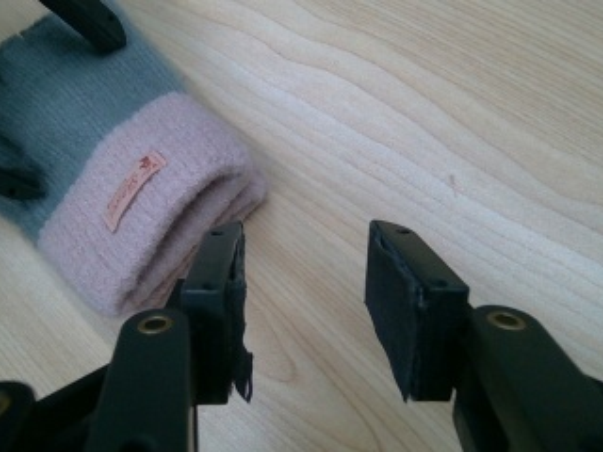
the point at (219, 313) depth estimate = 2.8 inches
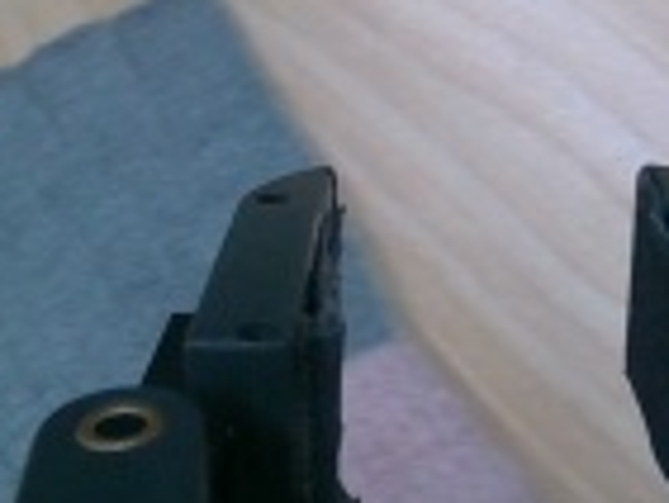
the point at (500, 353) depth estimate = 7.4 inches
